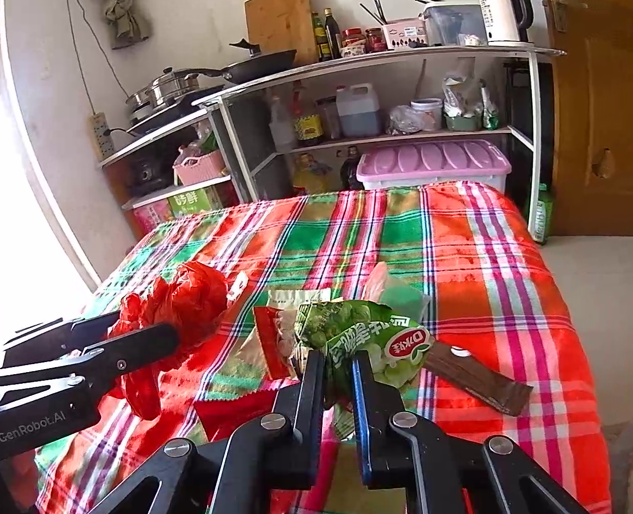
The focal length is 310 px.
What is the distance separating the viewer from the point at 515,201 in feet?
3.562

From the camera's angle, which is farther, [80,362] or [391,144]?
[391,144]

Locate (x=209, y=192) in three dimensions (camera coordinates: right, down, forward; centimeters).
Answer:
(-44.2, -27.1, 122.2)

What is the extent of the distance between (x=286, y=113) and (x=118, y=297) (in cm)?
102.8

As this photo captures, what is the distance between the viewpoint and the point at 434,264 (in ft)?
0.852

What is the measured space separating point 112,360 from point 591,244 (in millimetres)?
1397

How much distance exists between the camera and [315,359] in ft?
0.357

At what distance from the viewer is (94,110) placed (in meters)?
1.060

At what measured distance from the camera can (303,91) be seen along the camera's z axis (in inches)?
44.45

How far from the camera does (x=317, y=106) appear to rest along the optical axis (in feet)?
3.822

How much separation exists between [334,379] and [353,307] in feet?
0.112

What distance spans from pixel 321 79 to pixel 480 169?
719mm

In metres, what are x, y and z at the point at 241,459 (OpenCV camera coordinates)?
(-0.018, 0.046, 0.059)

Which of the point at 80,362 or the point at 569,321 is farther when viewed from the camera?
the point at 569,321

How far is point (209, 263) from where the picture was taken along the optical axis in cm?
36.2

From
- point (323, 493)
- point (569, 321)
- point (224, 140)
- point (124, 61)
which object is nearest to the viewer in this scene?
point (323, 493)

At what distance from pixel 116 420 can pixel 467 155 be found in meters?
1.165

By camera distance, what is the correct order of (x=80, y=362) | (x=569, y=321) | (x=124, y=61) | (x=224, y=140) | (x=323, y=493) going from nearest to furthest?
(x=80, y=362) < (x=323, y=493) < (x=569, y=321) < (x=224, y=140) < (x=124, y=61)

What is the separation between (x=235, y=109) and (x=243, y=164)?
0.700 feet

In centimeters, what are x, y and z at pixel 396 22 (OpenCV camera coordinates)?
(25.0, -80.3, 80.8)

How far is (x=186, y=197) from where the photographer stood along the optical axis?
1230mm

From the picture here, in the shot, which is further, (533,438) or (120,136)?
(120,136)

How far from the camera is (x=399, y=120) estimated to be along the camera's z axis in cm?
108.3
